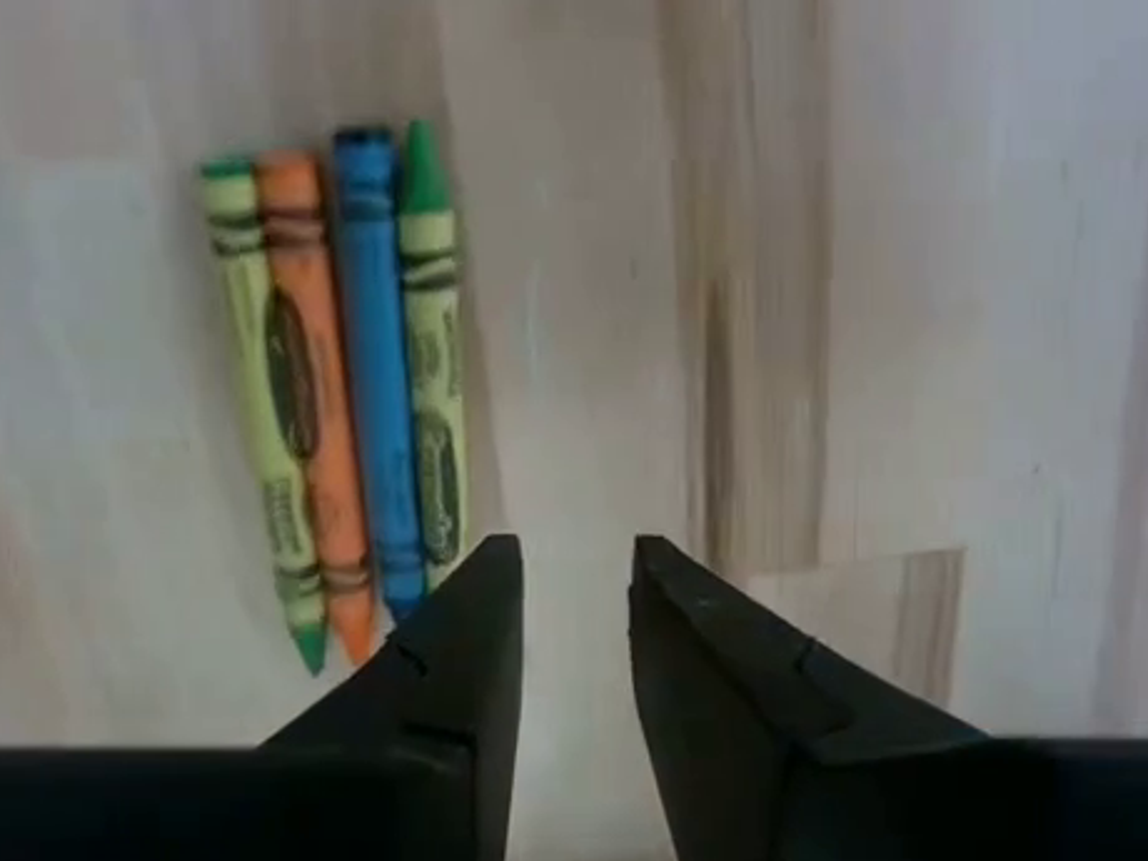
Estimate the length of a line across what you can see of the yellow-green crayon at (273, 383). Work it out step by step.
Physical span ≈ 8.9 cm
Endpoints: (233, 158), (324, 662)
Span in pixels = √((324 - 233)² + (662 - 158)²) = 512 px
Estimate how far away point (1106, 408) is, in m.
0.144
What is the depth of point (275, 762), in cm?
3.5
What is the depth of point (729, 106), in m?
0.123
